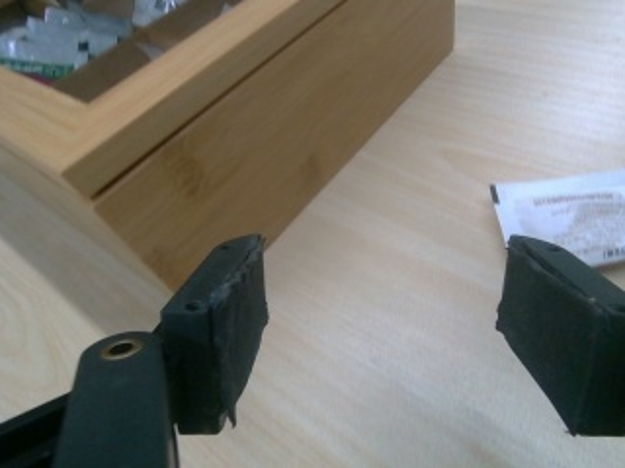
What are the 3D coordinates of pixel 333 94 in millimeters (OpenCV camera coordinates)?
(10, -64, 195)

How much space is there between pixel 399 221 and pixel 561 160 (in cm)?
8.4

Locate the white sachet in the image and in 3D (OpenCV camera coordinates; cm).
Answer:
(590, 217), at (11.2, -0.7, 16.2)

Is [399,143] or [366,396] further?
[399,143]

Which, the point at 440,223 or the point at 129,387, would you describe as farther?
the point at 440,223

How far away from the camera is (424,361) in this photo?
6.03 inches

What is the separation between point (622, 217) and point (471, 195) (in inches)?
2.40

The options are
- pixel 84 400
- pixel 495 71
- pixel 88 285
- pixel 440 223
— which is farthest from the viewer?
pixel 495 71

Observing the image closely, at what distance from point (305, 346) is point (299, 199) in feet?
0.24

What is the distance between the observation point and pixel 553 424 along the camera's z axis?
13.1 centimetres

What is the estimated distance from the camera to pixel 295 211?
0.679ft

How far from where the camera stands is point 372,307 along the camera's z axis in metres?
0.17

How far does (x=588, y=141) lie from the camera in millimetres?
197

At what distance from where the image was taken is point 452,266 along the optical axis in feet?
0.57

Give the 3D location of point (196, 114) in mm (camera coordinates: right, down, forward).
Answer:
(-39, -40, 145)

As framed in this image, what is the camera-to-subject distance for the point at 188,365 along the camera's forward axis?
0.07 metres

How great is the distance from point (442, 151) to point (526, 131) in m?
0.04

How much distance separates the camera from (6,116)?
14.9 cm
